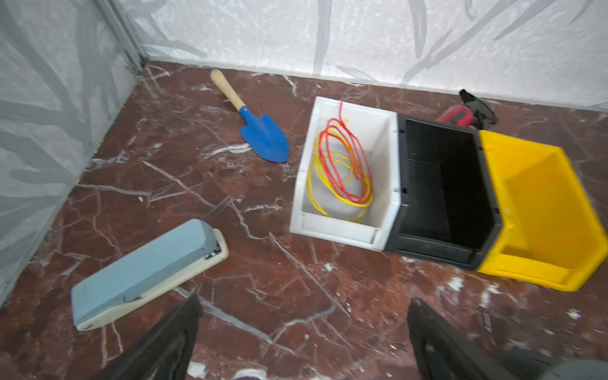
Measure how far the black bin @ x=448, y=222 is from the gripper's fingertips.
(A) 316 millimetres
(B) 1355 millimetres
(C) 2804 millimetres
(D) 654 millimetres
A
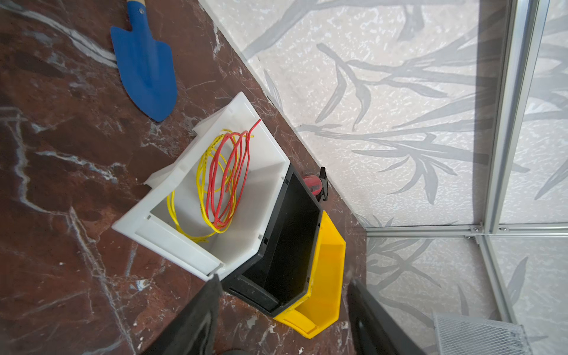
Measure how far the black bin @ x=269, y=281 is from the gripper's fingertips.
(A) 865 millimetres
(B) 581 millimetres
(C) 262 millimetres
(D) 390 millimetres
C
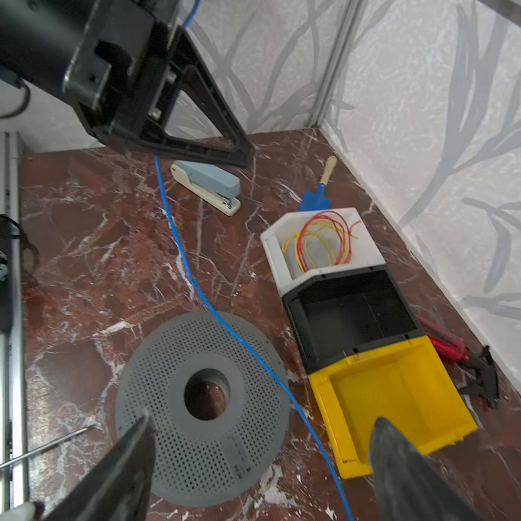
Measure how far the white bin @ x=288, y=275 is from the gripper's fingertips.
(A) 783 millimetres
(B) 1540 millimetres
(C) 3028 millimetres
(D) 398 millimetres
D
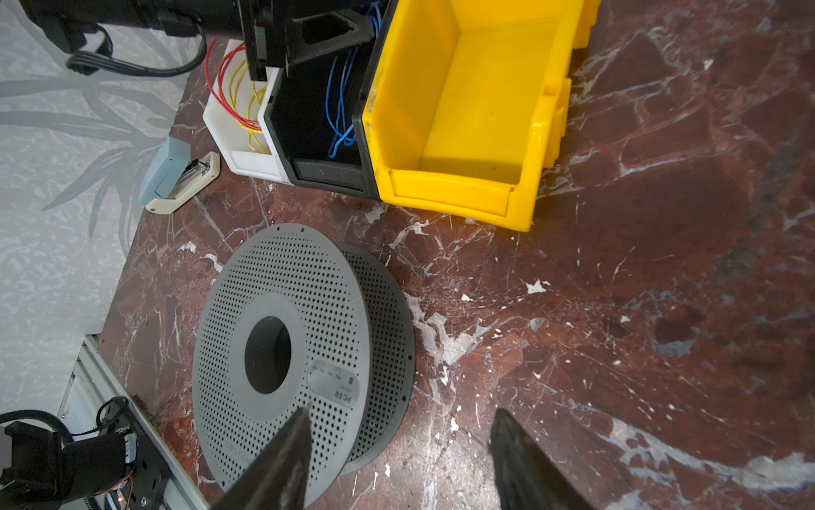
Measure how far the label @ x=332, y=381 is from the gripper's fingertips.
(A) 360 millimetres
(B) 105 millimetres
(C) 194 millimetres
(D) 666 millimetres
B
